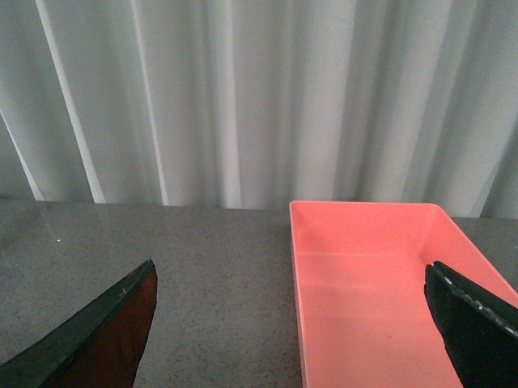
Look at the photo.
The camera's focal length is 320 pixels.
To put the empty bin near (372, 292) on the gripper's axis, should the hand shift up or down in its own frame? Shift down.
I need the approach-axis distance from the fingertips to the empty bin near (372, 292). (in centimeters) Roughly 26.9 cm ahead of the tips.
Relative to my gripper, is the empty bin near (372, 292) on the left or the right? It's right for the empty bin near (372, 292).
